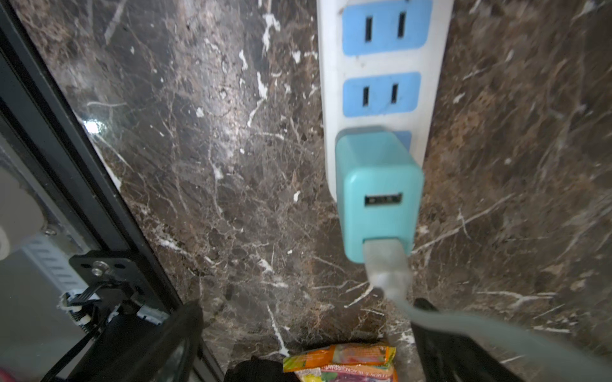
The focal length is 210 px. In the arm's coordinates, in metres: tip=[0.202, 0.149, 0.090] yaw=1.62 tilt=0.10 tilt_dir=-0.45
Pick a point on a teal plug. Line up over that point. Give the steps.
Teal plug: at (381, 195)
Spot straight below the gripper: (308, 200)
Offset right in the image ≈ 0.030 m
Offset up in the image ≈ 0.046 m
Image right, in the arm's axes = (cos(yaw), sin(yaw)) = (cos(1.62), sin(1.62)) = (-0.049, 0.999)
Image up, in the arm's axes = (-sin(yaw), cos(yaw)) = (-0.999, -0.049)
Move = offset right * image right + offset up * image up = 0.030 * (-0.049, 0.999) + 0.046 * (-0.999, -0.049) = (-0.047, 0.028) m
Target = tip + move = (0.202, 0.149) + (-0.047, 0.028) = (0.155, 0.177) m
Distance to move = sqrt((-0.047)^2 + 0.028^2) = 0.055 m
Already lined up (within 0.02 m)? 0.055 >= 0.02, so no
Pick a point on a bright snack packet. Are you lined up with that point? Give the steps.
Bright snack packet: at (341, 360)
Spot straight below the gripper: (308, 200)
Offset right in the image ≈ 0.041 m
Offset up in the image ≈ -0.187 m
Image right, in the arm's axes = (cos(yaw), sin(yaw)) = (cos(1.62), sin(1.62)) = (-0.049, 0.999)
Image up, in the arm's axes = (-sin(yaw), cos(yaw)) = (-0.999, -0.049)
Move = offset right * image right + offset up * image up = 0.041 * (-0.049, 0.999) + (-0.187) * (-0.999, -0.049) = (0.185, 0.050) m
Target = tip + move = (0.202, 0.149) + (0.185, 0.050) = (0.387, 0.199) m
Distance to move = sqrt(0.185^2 + 0.050^2) = 0.192 m
Lined up (within 0.02 m)? 0.192 >= 0.02, so no
